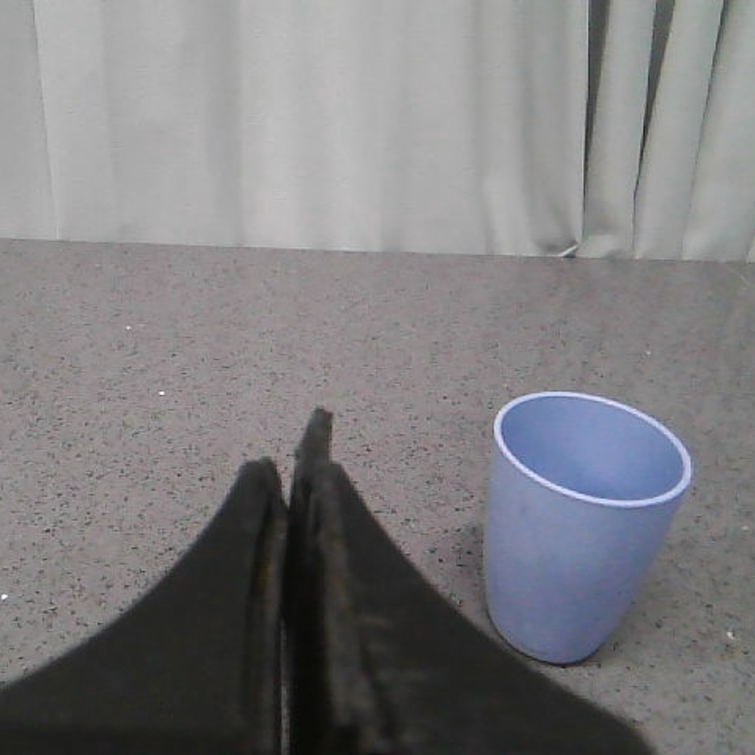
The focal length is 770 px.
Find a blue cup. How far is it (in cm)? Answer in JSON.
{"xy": [582, 527], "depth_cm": 30.1}
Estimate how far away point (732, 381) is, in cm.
58.7
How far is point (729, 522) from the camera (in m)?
0.45
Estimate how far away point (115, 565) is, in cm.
39.8
